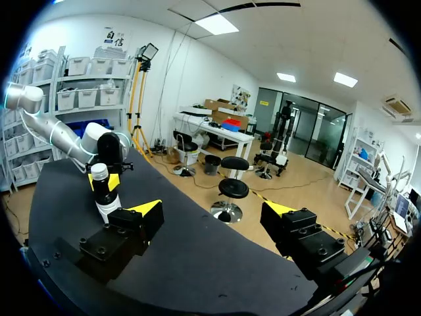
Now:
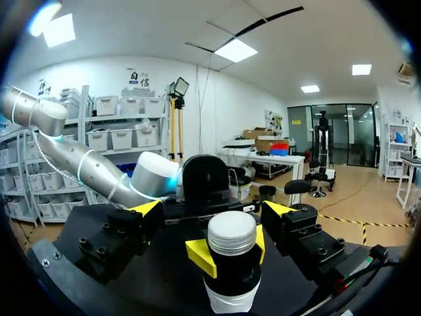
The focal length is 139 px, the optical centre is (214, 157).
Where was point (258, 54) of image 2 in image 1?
[240, 32]
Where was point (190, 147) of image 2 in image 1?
[149, 108]
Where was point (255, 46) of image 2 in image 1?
[238, 25]
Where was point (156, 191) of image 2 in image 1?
[94, 150]
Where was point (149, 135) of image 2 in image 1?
[112, 95]
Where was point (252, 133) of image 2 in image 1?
[213, 103]
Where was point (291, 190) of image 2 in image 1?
[227, 164]
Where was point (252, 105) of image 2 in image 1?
[221, 77]
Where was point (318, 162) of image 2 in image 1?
[271, 146]
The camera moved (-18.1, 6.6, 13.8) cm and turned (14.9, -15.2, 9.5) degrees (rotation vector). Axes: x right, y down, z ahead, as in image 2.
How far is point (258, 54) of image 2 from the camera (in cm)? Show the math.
In image 1: (240, 32)
Lens distortion: too large to triangulate
Depth ≈ 184.4 cm
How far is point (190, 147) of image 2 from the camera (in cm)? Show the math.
In image 1: (149, 108)
Lens distortion: too large to triangulate
Depth ≈ 232.8 cm
